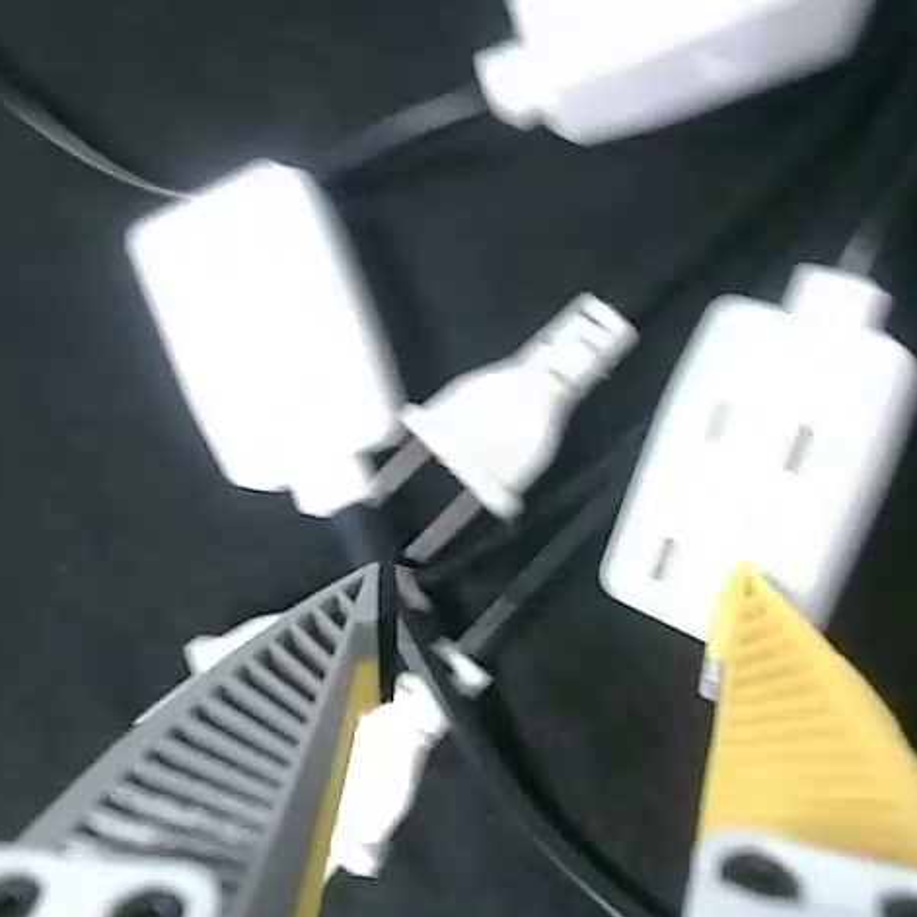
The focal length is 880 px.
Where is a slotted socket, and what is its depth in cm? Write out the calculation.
Pixel: (768, 470)
Endpoints: (692, 634), (846, 275)
Span in pixels = √((846 - 692)² + (634 - 275)²) = 391 px
Real span ≈ 6.0 cm
Depth = focal length × real span / span in pixels = 880 × 6.0 / 391 = 13.5 cm
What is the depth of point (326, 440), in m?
0.14
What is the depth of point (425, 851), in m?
0.15
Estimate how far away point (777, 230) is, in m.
0.15
